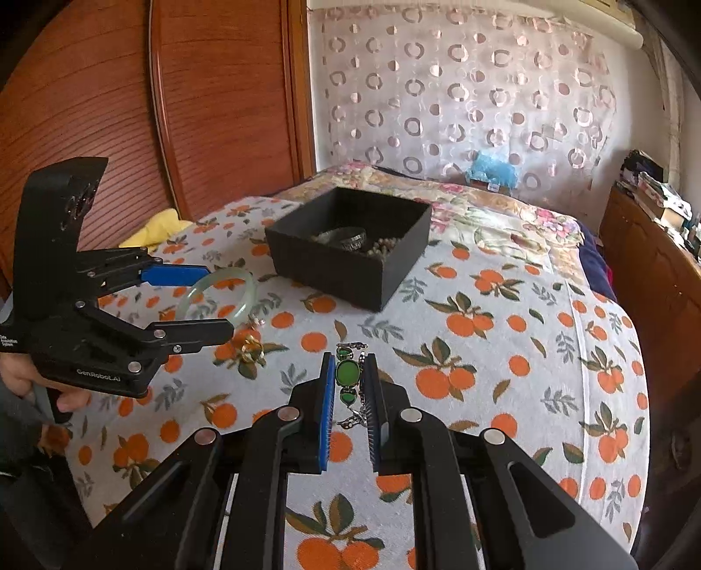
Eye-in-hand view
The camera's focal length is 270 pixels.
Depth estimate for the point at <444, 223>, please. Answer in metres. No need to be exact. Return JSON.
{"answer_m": 0.96}
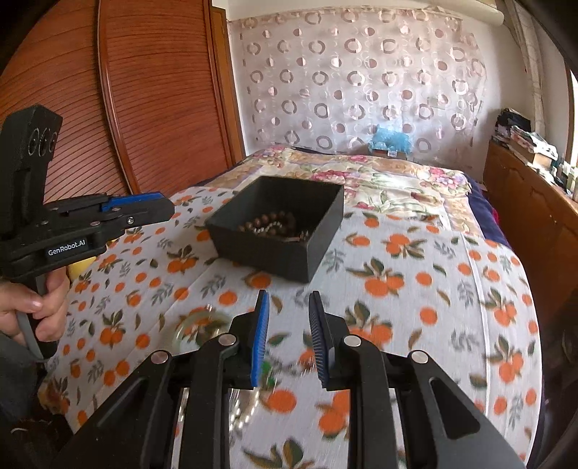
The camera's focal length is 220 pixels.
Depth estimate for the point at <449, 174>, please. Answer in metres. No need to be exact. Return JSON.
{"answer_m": 1.02}
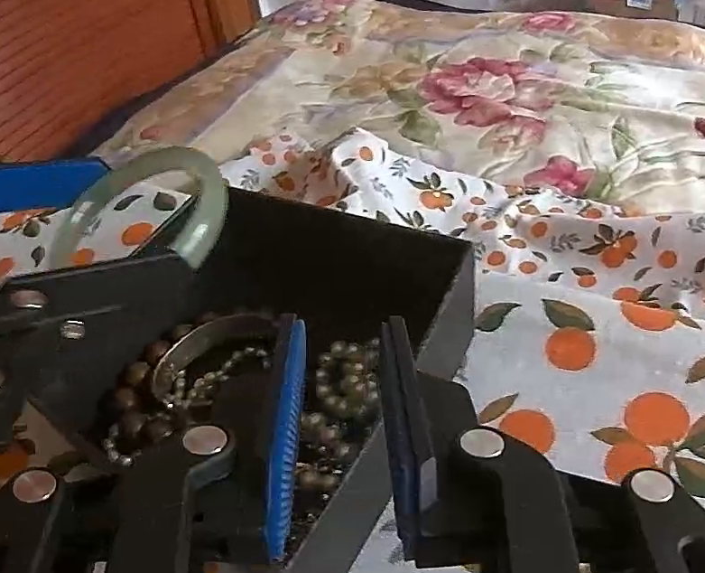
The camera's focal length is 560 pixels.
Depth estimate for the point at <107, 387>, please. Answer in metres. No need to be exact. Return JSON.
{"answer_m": 0.22}
